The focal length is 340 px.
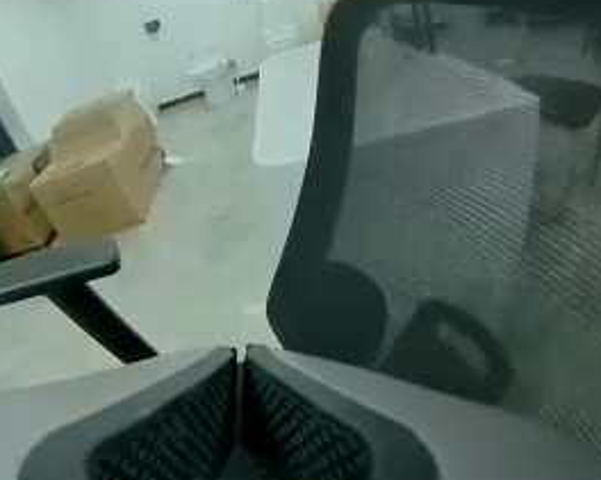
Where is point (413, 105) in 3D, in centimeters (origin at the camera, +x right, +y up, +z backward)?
(10.2, 11.5, -28.3)

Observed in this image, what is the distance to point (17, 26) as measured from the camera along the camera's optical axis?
229.3cm

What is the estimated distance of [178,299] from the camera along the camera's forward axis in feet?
4.558

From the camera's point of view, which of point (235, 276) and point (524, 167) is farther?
point (235, 276)

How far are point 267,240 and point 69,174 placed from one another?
1.159 meters

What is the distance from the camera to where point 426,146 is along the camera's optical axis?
276mm

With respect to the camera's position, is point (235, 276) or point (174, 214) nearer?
point (235, 276)

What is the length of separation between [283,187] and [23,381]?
136.2 cm

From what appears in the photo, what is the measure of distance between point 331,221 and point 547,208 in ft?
0.732

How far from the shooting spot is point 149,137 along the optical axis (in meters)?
2.155

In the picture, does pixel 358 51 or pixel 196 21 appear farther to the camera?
pixel 196 21

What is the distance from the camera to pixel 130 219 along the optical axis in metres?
1.842

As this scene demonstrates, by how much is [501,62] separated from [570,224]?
11.6 centimetres

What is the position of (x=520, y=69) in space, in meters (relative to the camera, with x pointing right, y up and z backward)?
(0.150, 0.107, -0.194)

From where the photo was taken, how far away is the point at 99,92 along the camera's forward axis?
360.8 cm

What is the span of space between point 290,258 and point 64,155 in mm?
2044

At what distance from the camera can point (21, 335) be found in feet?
4.427

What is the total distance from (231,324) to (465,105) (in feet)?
3.813

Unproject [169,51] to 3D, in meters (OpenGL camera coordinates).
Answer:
(-1.530, 2.228, -3.460)

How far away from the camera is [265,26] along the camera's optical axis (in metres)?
3.233

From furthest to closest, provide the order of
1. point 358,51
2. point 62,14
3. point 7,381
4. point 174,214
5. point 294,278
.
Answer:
point 62,14, point 174,214, point 7,381, point 294,278, point 358,51

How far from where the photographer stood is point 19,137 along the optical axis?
2.490 meters

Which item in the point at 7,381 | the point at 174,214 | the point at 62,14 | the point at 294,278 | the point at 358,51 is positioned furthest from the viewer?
the point at 62,14
